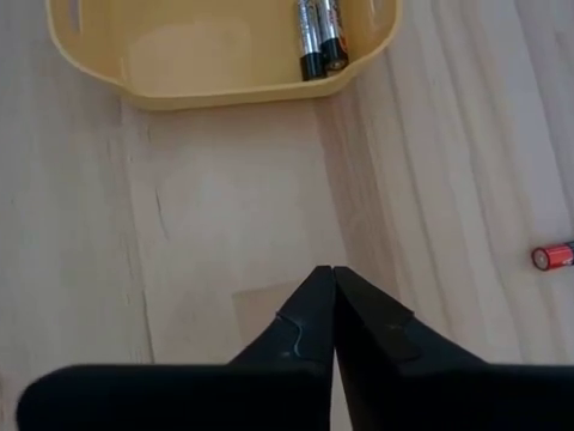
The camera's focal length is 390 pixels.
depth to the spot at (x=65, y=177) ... 21.4 centimetres.
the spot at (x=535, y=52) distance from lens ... 24.8 centimetres.
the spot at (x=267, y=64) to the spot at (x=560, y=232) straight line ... 20.4 centimetres.
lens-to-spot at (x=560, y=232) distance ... 23.3 centimetres.
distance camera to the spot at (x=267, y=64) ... 22.9 centimetres.
